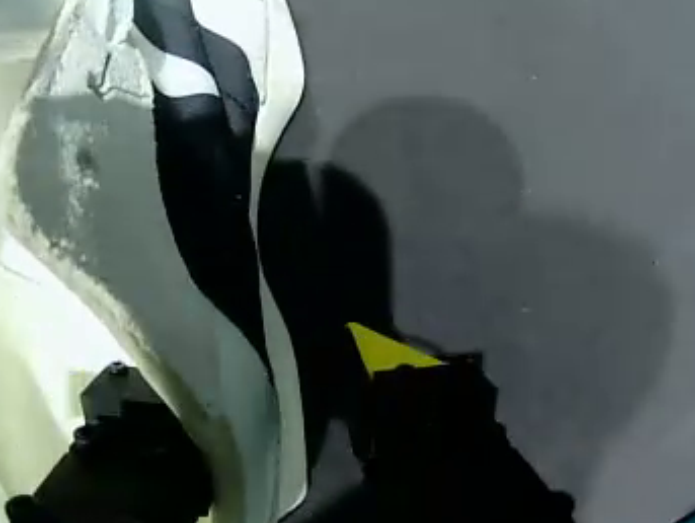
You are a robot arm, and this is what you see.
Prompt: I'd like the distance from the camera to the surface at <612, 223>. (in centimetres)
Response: It's 15.2 cm away.

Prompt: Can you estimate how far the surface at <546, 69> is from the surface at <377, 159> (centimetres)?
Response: Approximately 8.0 cm.

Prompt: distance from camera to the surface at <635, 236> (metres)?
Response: The depth is 0.152 m.

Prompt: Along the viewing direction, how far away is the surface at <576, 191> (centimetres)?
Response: Maybe 15.0 cm.

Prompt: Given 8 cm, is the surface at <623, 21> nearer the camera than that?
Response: No.

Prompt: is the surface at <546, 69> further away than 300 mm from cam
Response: No.

